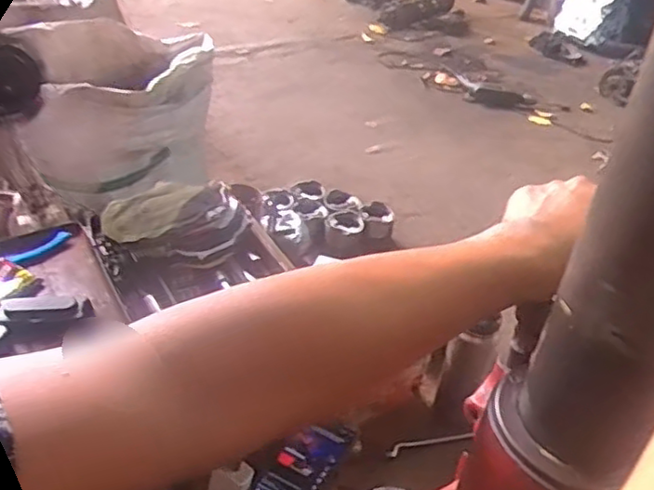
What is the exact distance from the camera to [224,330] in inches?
12.64

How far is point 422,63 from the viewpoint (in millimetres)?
2845

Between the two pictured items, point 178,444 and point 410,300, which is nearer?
point 178,444

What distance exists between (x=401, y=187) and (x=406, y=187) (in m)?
0.019

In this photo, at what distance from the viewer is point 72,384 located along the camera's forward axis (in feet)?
0.920

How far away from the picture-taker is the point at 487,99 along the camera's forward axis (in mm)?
2506

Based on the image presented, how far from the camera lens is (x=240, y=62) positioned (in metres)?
2.720

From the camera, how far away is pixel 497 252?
40.7cm

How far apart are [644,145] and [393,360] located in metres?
0.175

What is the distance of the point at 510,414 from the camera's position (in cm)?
35.2

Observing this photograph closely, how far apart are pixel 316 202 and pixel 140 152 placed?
55.5cm

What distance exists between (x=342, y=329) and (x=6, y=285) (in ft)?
2.154

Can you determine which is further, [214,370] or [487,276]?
[487,276]

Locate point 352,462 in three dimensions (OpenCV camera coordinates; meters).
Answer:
(0.042, 0.366, 1.123)

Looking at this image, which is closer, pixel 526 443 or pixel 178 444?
pixel 178 444

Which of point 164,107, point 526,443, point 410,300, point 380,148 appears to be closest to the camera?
point 526,443

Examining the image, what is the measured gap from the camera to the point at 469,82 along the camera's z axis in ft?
8.544

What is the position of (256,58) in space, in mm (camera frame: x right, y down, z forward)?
(-297, -786, 2805)

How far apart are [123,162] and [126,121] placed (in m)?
0.083

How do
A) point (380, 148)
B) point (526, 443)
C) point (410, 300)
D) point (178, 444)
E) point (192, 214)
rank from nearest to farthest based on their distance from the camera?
point (178, 444)
point (526, 443)
point (410, 300)
point (192, 214)
point (380, 148)

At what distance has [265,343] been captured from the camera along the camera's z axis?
1.080 feet

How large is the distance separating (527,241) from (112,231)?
641 millimetres

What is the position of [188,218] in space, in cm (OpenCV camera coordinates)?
(-18.2, -3.5, 87.6)
